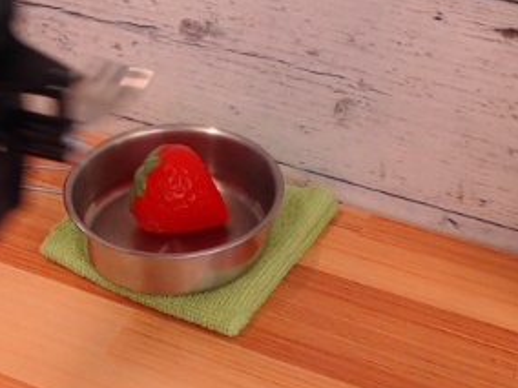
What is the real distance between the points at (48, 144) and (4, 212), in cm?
4.4
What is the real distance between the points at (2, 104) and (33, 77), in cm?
1.6
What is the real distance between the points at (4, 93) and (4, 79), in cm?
1.5
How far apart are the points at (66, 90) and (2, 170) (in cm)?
3.9
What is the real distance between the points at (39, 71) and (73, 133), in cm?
2.2
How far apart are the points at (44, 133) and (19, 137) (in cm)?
1.0
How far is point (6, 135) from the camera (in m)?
0.36
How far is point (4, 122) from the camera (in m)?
0.36
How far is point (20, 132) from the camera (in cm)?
35.8
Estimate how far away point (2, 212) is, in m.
0.38
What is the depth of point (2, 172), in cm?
36.4
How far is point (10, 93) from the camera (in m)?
0.36
